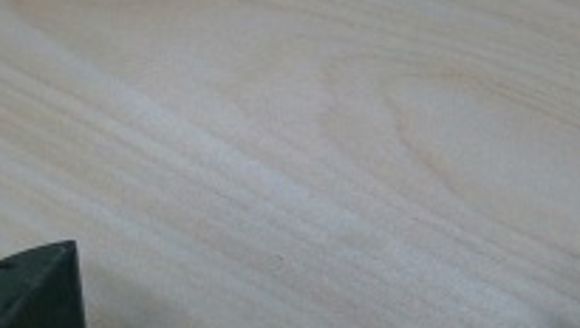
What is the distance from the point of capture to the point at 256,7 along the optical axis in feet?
0.479

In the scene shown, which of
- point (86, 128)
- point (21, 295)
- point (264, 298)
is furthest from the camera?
point (86, 128)

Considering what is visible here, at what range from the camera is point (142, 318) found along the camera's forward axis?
0.103 m

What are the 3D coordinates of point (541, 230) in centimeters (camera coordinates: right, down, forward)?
(4.6, 1.2, 11.2)

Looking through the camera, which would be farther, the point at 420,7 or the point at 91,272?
the point at 420,7

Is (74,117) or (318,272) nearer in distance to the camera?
(318,272)

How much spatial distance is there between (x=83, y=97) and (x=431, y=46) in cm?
7.6

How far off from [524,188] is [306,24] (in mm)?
60

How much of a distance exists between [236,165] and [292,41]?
3.5cm

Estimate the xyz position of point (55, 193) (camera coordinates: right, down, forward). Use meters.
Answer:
(-0.045, 0.006, 0.118)

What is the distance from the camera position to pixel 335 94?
13.1 cm

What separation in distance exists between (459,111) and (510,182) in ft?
0.062

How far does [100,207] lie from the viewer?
0.380ft

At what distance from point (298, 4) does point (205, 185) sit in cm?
5.3

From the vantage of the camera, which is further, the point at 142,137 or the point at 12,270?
the point at 142,137

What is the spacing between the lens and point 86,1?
0.147m

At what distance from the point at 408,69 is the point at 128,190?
64 mm

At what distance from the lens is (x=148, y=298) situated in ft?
0.345

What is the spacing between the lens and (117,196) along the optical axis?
0.385ft

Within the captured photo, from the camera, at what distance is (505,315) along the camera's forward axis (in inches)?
4.05

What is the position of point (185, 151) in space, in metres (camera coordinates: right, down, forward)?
(-0.021, -0.002, 0.123)

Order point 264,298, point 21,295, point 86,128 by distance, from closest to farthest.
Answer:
point 21,295
point 264,298
point 86,128

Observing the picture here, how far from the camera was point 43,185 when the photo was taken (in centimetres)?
11.9
